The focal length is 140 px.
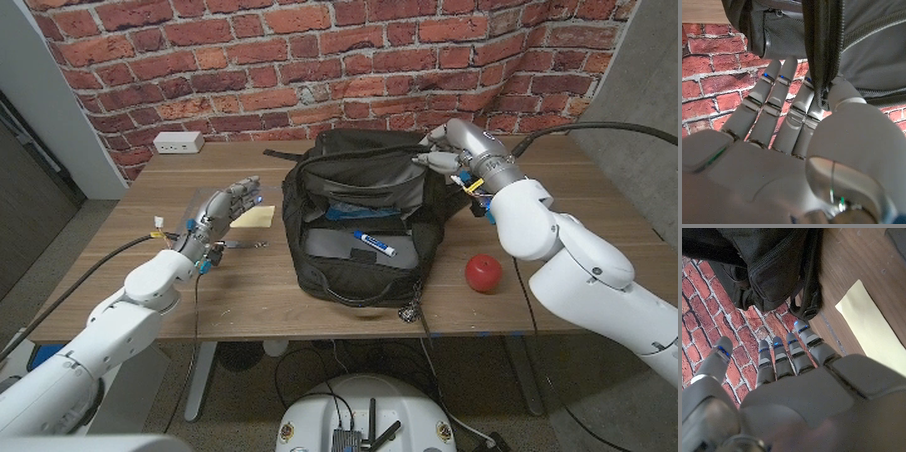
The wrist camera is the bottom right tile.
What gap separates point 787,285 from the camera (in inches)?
8.51

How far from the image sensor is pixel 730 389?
22.90 inches

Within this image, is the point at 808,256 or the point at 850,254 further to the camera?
the point at 808,256

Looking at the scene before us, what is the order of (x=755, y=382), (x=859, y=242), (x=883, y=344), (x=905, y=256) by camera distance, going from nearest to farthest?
(x=905, y=256), (x=859, y=242), (x=883, y=344), (x=755, y=382)

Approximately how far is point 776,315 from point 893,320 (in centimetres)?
50.7

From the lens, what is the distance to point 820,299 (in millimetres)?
321

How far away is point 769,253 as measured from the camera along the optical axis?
0.15 m

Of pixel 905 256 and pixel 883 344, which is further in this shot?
pixel 883 344

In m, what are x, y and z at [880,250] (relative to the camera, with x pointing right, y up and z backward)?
(0.078, 0.077, -0.152)

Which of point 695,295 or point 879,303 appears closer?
point 879,303

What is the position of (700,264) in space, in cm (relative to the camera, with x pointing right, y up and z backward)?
(-46.9, 35.4, -62.5)

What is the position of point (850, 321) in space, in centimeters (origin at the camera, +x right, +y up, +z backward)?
(9.0, 2.8, -25.8)

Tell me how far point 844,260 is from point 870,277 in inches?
1.70

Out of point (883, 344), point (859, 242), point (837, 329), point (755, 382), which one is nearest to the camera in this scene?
point (859, 242)

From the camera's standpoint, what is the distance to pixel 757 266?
158 mm

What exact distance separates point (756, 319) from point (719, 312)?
20.0cm

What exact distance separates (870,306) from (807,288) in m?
0.10

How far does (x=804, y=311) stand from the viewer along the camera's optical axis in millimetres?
306

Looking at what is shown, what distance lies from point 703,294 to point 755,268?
0.64 meters

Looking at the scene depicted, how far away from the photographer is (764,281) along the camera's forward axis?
0.594ft

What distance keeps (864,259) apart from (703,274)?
2.414 ft

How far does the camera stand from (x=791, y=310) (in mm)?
386

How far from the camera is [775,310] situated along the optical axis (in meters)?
0.65
